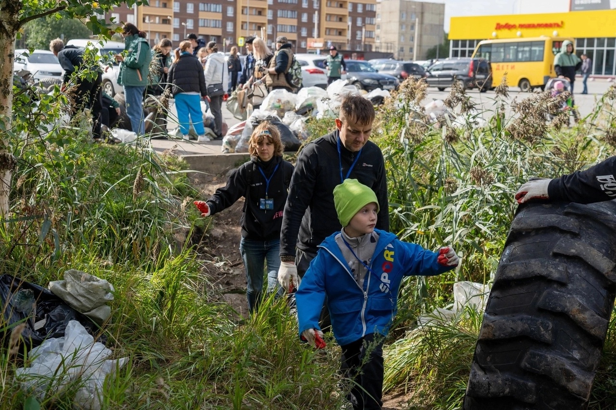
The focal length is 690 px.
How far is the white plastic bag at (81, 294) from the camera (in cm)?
353.3
